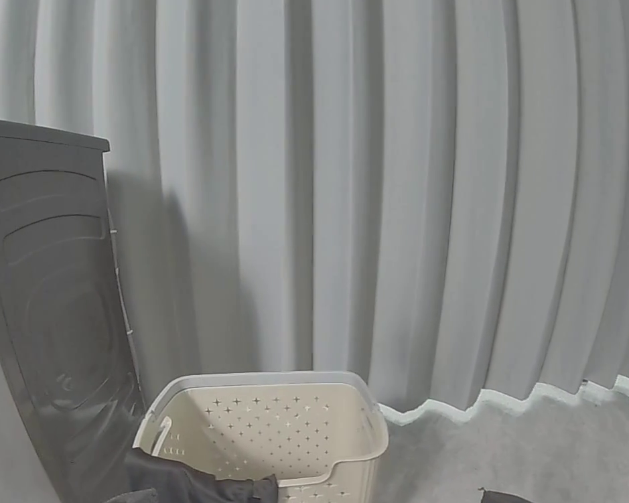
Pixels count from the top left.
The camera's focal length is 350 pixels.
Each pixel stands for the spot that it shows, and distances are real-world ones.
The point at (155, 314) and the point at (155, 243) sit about 208 millimetres from each other.
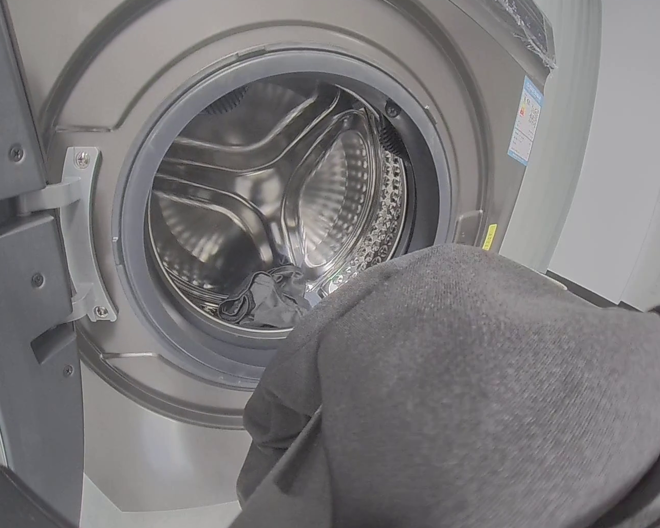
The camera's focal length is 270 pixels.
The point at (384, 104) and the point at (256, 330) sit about 295 millimetres from each other.
